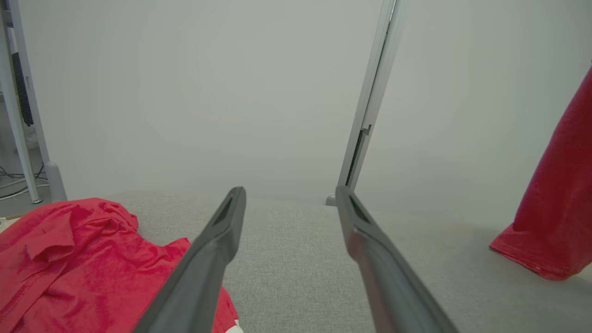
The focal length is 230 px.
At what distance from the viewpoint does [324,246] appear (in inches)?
13.19

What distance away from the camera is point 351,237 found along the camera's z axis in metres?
0.082

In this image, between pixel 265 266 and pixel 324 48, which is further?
pixel 324 48

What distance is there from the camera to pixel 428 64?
64.6cm

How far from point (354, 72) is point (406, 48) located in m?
0.159

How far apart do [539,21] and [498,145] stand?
376 millimetres

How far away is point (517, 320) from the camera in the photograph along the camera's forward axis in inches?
10.06

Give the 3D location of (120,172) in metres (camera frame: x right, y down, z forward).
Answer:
(-0.573, -0.016, 0.728)

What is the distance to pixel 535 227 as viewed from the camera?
1.144 feet

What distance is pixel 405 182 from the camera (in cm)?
79.3

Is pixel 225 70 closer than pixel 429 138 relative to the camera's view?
Yes

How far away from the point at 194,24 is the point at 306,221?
0.587 metres

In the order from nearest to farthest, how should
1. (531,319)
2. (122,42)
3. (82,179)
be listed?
1. (531,319)
2. (122,42)
3. (82,179)

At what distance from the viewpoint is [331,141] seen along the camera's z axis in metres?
0.728

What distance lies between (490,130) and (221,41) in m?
0.876

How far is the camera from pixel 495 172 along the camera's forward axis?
2.565ft

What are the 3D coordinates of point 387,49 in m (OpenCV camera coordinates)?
(0.262, -0.364, 0.631)

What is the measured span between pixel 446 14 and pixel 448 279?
687 millimetres

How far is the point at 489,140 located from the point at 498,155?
0.238 feet

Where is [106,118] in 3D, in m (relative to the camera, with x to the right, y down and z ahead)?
(-0.565, -0.177, 0.659)

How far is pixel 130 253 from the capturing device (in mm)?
241

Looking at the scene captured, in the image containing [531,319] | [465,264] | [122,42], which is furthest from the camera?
[122,42]
